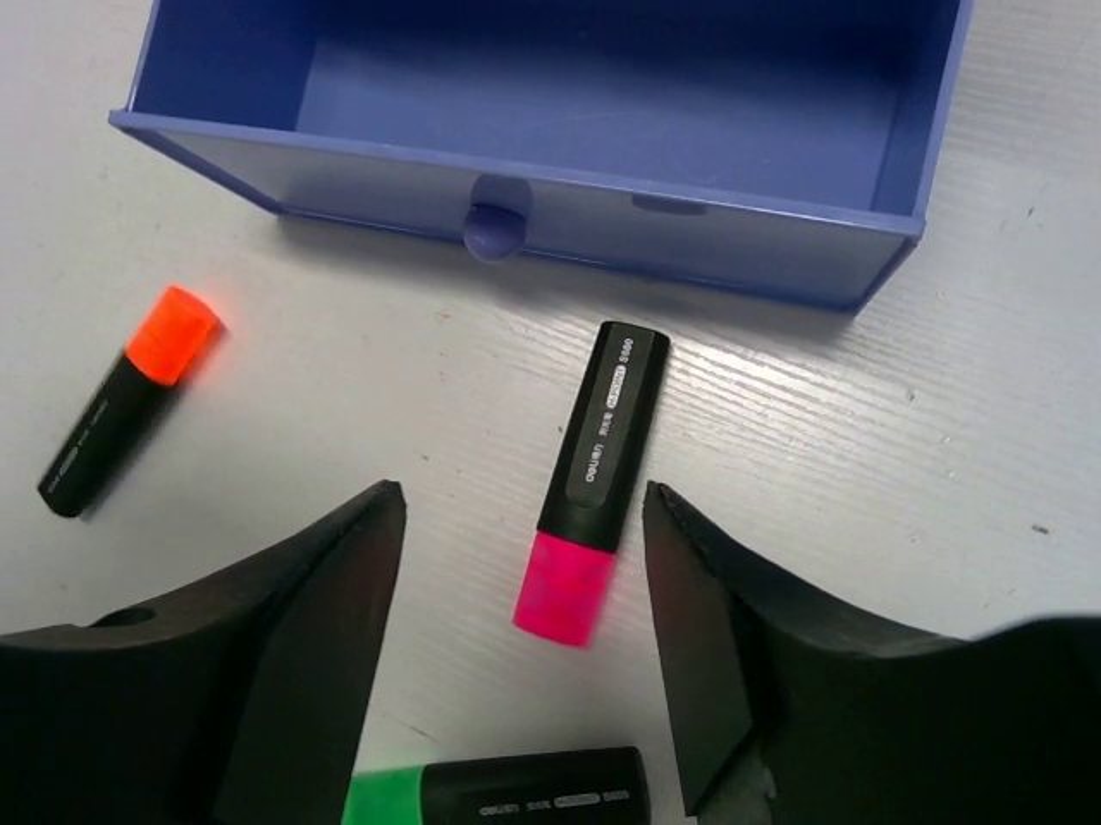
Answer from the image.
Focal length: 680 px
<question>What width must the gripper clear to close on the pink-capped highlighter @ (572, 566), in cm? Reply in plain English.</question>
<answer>Something like 2.5 cm.</answer>
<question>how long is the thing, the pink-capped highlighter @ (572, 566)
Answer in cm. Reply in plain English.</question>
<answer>Maybe 10.3 cm.</answer>
